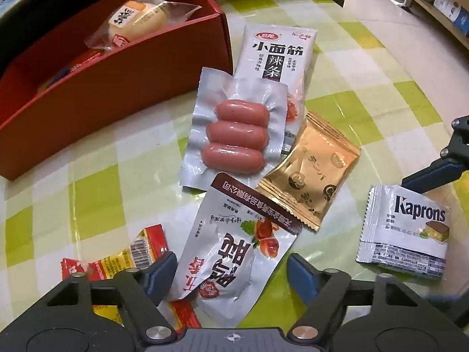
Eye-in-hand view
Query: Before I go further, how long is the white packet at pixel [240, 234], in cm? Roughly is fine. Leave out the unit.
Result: 8
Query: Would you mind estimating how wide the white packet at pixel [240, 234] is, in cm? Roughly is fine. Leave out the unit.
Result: 6
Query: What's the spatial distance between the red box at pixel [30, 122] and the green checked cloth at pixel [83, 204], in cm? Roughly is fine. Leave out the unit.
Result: 10
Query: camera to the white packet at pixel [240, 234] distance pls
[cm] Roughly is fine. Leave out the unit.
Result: 16
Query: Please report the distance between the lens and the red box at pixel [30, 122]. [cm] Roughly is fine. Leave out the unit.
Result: 16
